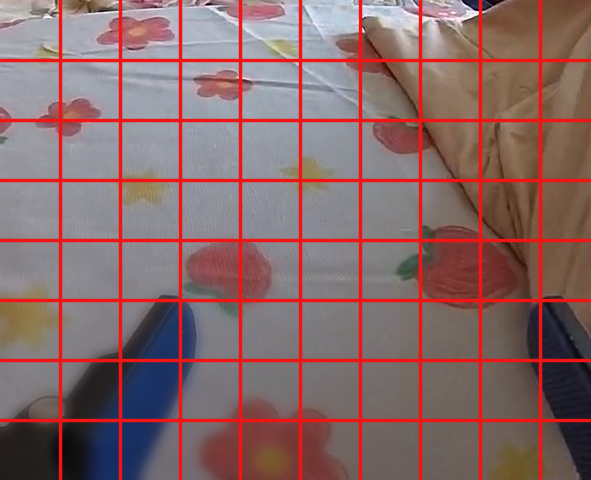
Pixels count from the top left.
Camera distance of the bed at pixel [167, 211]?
~216 millimeters
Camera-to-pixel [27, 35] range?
~308 millimeters
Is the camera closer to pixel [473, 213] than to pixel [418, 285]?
No
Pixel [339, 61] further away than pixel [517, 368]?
Yes
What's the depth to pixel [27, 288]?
~178 millimeters
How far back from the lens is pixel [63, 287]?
~181 millimeters
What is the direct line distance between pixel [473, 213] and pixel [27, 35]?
~302 millimeters
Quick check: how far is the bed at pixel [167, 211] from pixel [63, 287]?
~56 millimeters
